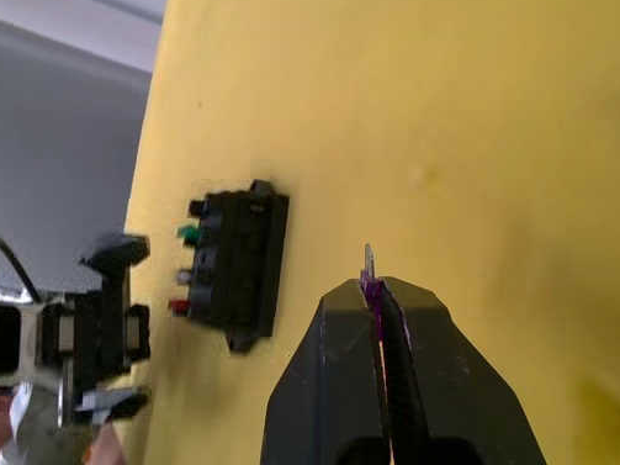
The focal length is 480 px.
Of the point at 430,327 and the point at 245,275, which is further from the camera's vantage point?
the point at 245,275

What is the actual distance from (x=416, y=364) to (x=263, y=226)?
0.159 m

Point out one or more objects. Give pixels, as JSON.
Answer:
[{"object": "purplish fuse", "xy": [369, 292]}]

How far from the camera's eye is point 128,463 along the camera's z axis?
1.259 ft

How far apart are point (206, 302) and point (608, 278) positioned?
0.533 feet

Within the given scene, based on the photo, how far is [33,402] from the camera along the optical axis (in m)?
0.319

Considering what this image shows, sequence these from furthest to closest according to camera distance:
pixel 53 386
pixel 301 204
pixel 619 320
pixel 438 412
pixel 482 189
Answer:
pixel 53 386 → pixel 301 204 → pixel 482 189 → pixel 619 320 → pixel 438 412

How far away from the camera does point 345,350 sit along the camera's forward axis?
69 millimetres

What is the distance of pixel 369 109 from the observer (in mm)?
175

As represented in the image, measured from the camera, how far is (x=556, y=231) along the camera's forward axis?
0.100 m

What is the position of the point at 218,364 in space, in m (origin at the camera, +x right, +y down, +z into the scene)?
(-0.048, 0.070, 0.255)

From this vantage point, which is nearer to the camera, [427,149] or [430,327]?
[430,327]

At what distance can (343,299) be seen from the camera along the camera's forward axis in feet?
0.279

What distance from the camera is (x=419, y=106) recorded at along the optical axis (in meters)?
0.150

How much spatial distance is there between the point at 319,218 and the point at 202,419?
0.456ft

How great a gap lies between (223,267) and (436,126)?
0.115 meters

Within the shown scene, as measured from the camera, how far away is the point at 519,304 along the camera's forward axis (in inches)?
4.07

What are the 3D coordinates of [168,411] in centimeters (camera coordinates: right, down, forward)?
(-9.2, 11.6, 31.2)
